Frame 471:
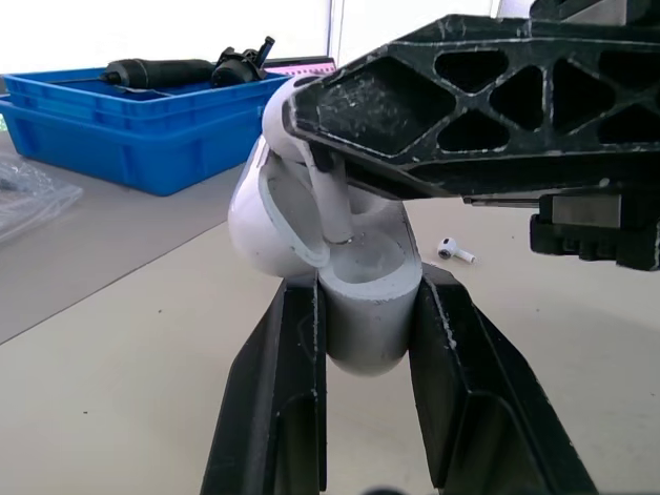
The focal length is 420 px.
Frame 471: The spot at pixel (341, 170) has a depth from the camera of 7.2 centimeters.
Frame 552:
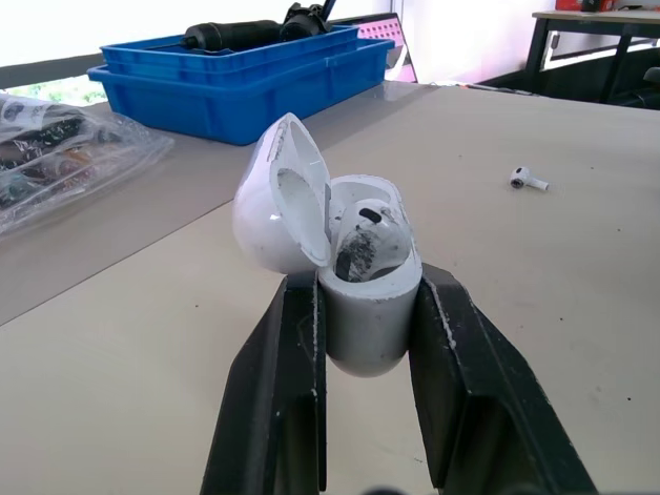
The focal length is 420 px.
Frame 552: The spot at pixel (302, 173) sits 8.9 centimeters from the camera.
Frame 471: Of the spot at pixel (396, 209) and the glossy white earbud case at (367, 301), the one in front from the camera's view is the glossy white earbud case at (367, 301).
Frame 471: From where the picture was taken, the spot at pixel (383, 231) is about 8.8 centimeters away.
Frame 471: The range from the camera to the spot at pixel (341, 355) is 8.2 centimeters.
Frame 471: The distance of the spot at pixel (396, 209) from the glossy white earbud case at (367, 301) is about 3.2 centimeters.
